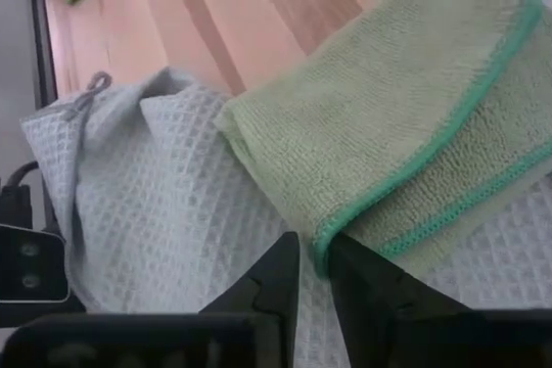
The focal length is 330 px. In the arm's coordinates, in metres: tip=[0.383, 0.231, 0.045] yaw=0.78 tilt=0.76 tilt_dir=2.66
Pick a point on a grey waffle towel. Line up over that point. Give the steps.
Grey waffle towel: pixel (147, 204)
Where the gripper would land: (315, 244)
Gap right in the image ≈ -0.113 m
Gap up in the image ≈ 0.039 m
Image right, in the arm's axes = (cos(yaw), sin(yaw)) = (cos(0.78), sin(0.78)) = (0.711, 0.703)
Image up, in the arm's axes = (-sin(yaw), cos(yaw)) = (-0.703, 0.711)
Move = gap right × image right + gap up × image up = -0.113 × (0.711, 0.703) + 0.039 × (-0.703, 0.711) = (-0.108, -0.052) m
Target = tip + move = (0.383, 0.231) + (-0.108, -0.052) = (0.275, 0.179) m
Distance to move = √((-0.108)² + (-0.052)²) = 0.120 m
Lined up already (within 0.02 m)? 0.120 ≥ 0.02, so no
